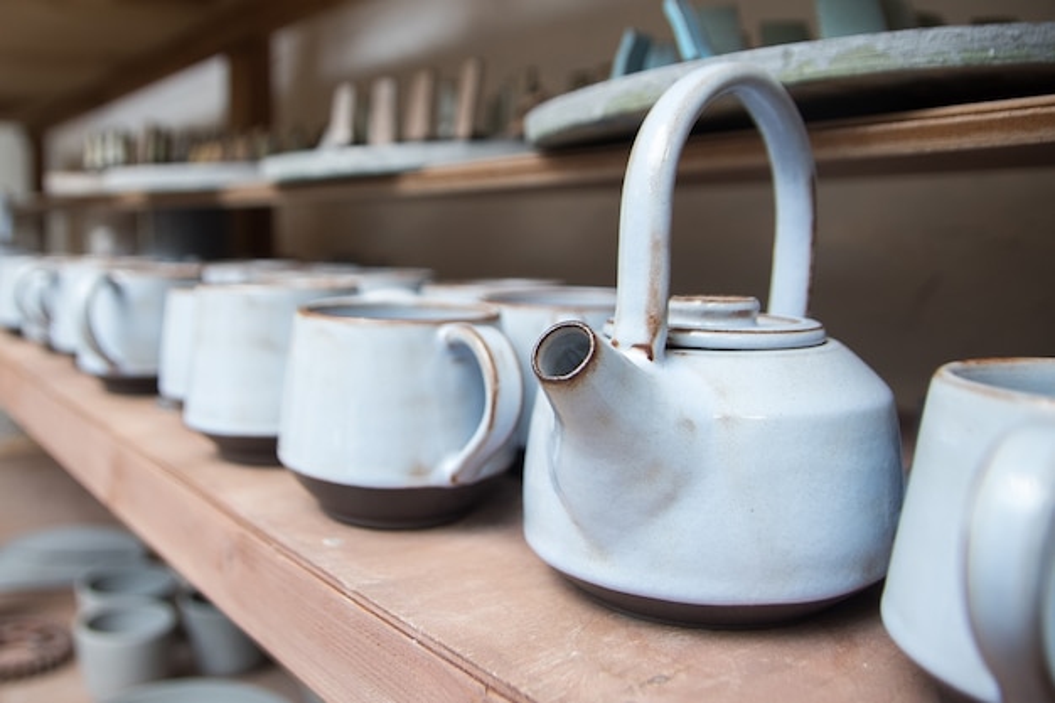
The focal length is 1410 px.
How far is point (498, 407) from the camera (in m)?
0.659
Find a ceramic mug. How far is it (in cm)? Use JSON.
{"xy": [398, 408], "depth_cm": 67.7}
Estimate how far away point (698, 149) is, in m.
0.730
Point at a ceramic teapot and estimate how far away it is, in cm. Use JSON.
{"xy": [712, 413], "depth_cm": 54.3}
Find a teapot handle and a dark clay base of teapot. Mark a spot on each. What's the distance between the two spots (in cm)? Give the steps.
Teapot handle: pixel (659, 198), depth ~ 55.7 cm
Dark clay base of teapot: pixel (703, 612), depth ~ 55.4 cm
Gap in the image plane ~ 16.5 cm
Depth gap = 55.7 - 55.4 = 0.3 cm
Straight-line distance = sqrt(gap in the image plane**2 + depth gap**2) = sqrt(16.5**2 + 0.3**2) = 16.5 cm
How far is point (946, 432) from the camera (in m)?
0.482
